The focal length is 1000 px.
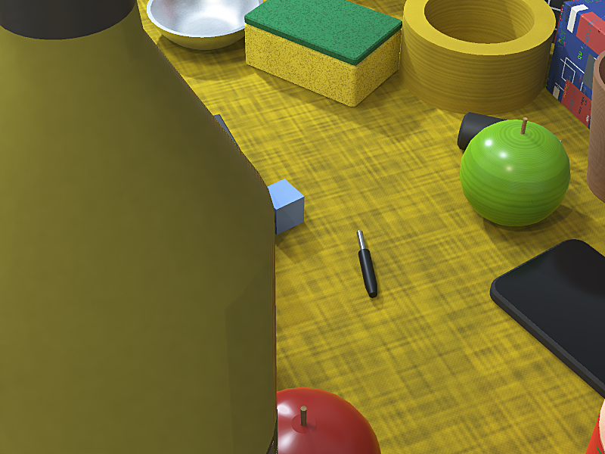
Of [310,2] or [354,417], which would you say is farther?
[310,2]

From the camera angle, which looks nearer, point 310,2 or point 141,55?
point 141,55

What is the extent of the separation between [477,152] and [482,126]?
0.225 ft

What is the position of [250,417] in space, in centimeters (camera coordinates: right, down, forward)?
(-1.4, 5.2, 27.1)

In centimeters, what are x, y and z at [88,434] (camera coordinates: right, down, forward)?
(-5.2, 5.0, 24.1)

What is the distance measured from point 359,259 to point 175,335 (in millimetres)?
350

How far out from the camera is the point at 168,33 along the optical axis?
0.714 meters

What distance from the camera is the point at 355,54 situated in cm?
66.2

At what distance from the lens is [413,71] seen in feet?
2.261

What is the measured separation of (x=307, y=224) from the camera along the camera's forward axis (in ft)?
1.965

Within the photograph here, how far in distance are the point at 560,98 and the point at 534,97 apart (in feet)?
0.057

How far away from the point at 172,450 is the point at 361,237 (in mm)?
340

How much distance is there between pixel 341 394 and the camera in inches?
19.88

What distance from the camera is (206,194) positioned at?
228 mm

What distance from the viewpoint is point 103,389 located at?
0.230 metres

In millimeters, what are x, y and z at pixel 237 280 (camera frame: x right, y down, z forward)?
(-15, 13, 235)

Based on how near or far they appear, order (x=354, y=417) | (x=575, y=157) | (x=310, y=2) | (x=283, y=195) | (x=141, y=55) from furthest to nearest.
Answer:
(x=310, y=2) → (x=575, y=157) → (x=283, y=195) → (x=354, y=417) → (x=141, y=55)

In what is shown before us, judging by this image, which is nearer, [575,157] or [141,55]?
[141,55]

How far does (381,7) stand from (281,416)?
0.454m

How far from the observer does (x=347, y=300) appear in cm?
55.3

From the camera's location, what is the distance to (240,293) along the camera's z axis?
0.236 metres

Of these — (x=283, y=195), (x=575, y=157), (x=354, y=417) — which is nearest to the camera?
(x=354, y=417)
